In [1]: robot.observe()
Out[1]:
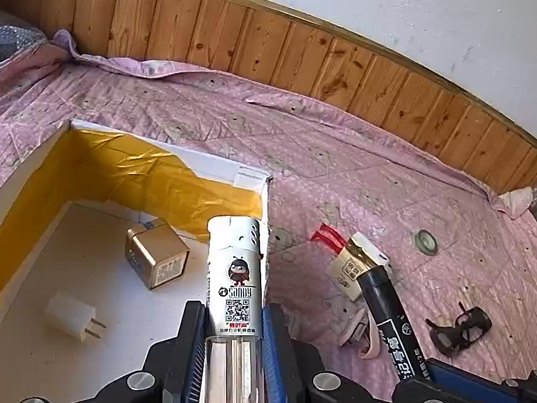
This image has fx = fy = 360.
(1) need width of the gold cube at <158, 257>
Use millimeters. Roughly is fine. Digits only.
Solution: 58
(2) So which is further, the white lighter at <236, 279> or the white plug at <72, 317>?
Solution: white plug
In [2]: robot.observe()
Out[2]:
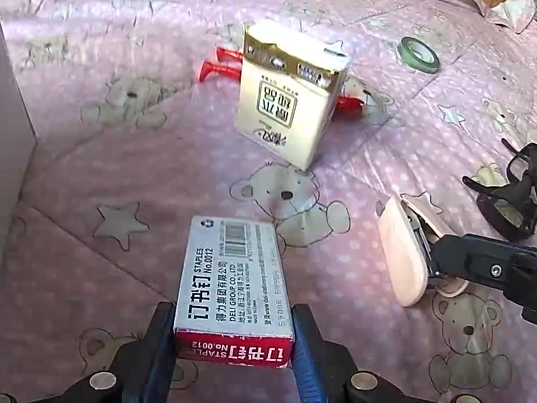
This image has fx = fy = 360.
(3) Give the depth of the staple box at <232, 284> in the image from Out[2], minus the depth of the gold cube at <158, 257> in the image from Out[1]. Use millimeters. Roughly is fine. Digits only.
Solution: -223
